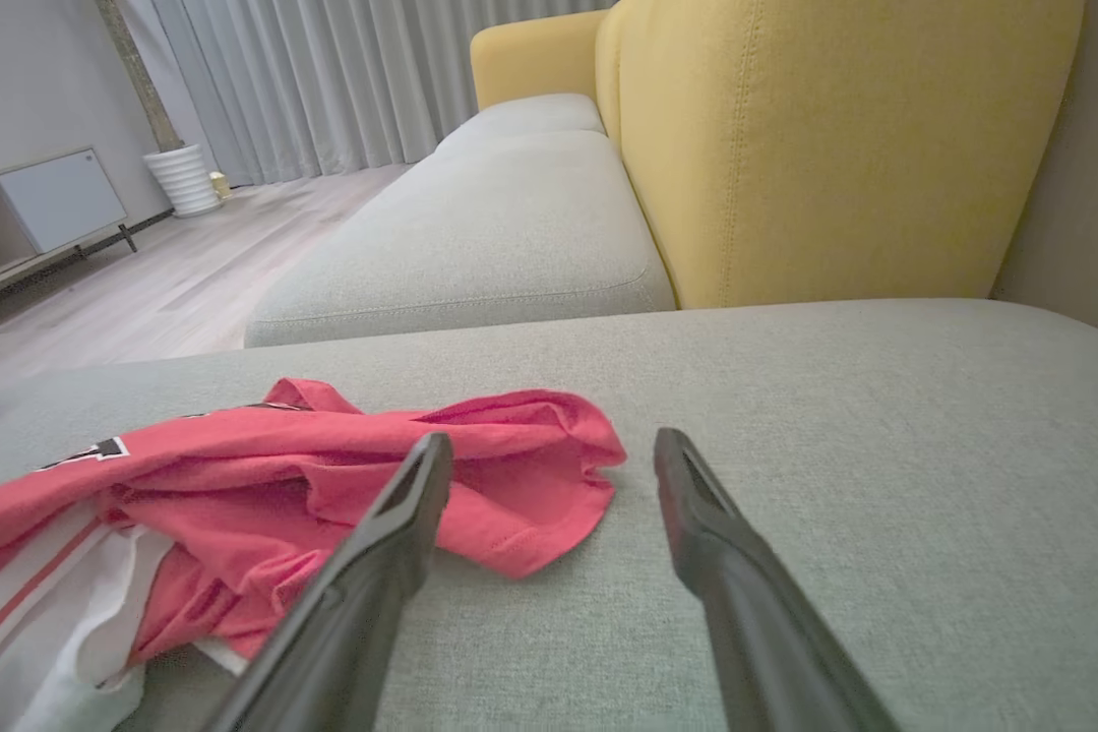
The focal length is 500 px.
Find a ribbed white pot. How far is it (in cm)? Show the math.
Location: (184, 177)
Opposite edges: (162, 189), (209, 171)
Size in pixels = sqrt((209 - 162)^2 + (189 - 171)^2) = 50 px
True size ≈ 28.6 cm
Depth = focal length * true size / size in pixels = 500 * 28.6 / 50 = 286.0 cm
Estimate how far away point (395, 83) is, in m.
3.272
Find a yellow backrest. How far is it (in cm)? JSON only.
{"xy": [840, 143], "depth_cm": 42.8}
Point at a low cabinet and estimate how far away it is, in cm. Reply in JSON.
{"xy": [17, 224], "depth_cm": 191.2}
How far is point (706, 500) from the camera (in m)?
0.091
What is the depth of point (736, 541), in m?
0.080
